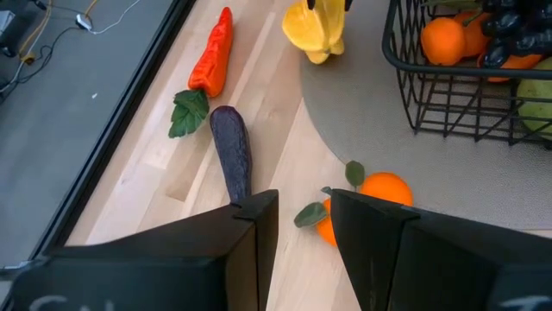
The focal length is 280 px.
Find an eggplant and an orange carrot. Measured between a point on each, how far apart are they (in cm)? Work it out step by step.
Eggplant: pixel (228, 130), depth ≈ 30.6 cm
Orange carrot: pixel (208, 77), depth ≈ 35.1 cm
Gap in the image plane ≈ 7.9 cm
Depth gap = 35.1 - 30.6 = 4.5 cm
Straight-line distance = √(gap in the image plane² + depth gap²) = √(7.9² + 4.5²) = 9.1 cm
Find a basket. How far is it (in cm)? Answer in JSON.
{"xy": [457, 104], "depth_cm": 28.1}
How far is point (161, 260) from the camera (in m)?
0.035
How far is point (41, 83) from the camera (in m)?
1.801
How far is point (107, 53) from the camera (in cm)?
173.3
